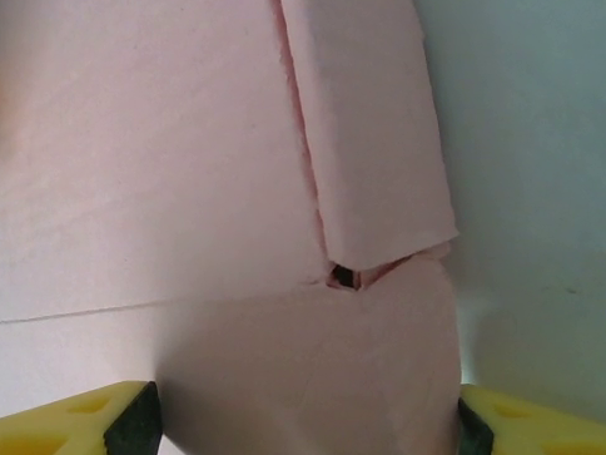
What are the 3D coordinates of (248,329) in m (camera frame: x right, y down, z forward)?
(-0.009, 0.016, 0.079)

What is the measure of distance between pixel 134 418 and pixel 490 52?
8.8 cm

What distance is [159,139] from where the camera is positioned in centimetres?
8.6

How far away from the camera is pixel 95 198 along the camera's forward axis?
100mm

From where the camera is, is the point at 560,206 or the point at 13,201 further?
the point at 13,201

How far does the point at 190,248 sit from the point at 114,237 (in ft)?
0.075

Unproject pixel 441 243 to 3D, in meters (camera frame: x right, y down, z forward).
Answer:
(0.024, 0.003, 0.087)

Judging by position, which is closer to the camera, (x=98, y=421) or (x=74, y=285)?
(x=98, y=421)

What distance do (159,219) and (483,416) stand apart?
6.3 centimetres

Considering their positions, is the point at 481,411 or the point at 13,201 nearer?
the point at 481,411

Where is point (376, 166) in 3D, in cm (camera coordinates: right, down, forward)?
(1.1, -0.9, 7.2)

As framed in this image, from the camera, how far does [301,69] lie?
0.066 meters

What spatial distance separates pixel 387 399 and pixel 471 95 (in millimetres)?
55

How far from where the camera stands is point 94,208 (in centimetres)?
10.1

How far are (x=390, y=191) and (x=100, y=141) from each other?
58 millimetres

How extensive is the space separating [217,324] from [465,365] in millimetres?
50

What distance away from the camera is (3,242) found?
0.422 ft

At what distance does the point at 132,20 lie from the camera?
0.278 feet

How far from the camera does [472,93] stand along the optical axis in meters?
0.090

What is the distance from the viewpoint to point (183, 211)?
85 millimetres

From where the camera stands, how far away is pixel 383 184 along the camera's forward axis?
0.073 metres
